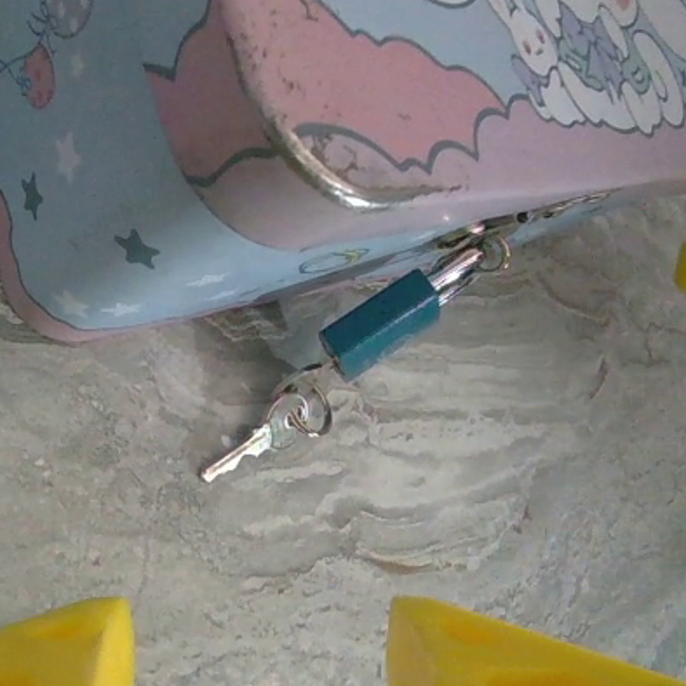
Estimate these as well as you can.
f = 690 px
Quick check: fingertips to the thin key at 274,434, along the approach axis, how far? Answer: 6 cm
